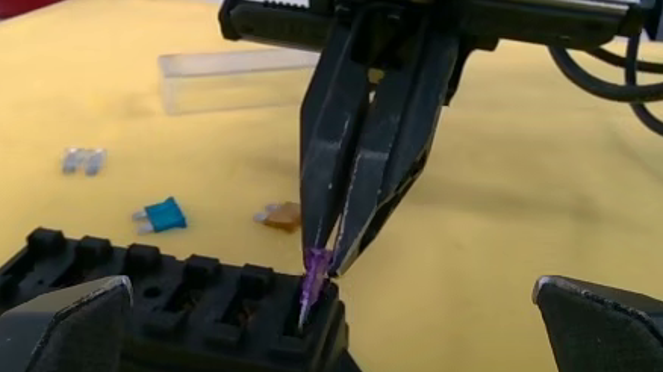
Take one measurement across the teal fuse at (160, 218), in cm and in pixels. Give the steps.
Real span: about 1.8 cm
Endpoints: (138, 227), (180, 211)
Span in pixels = sqrt((180 - 138)^2 + (227 - 211)^2) = 45 px
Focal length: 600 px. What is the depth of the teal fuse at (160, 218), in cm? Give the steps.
Distance from the camera = focal length * real span / span in pixels = 600 * 1.8 / 45 = 24.0 cm
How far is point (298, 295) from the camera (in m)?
0.15
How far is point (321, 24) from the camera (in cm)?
17.5
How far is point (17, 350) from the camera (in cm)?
6.9
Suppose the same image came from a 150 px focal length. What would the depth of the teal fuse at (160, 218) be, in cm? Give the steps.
Distance from the camera = focal length * real span / span in pixels = 150 * 1.8 / 45 = 6.0 cm
